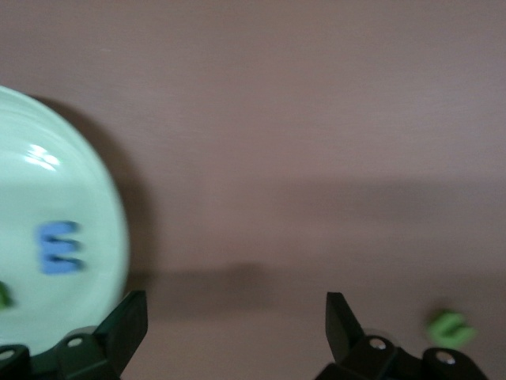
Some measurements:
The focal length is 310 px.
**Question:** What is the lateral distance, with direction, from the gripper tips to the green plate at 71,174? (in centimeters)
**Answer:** Left: 11.6 cm.

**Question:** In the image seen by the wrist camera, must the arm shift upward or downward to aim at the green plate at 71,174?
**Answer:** Up.

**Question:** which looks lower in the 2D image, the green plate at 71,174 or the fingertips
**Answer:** The fingertips.

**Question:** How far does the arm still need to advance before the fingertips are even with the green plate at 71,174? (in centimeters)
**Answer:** Roughly 5.1 cm.

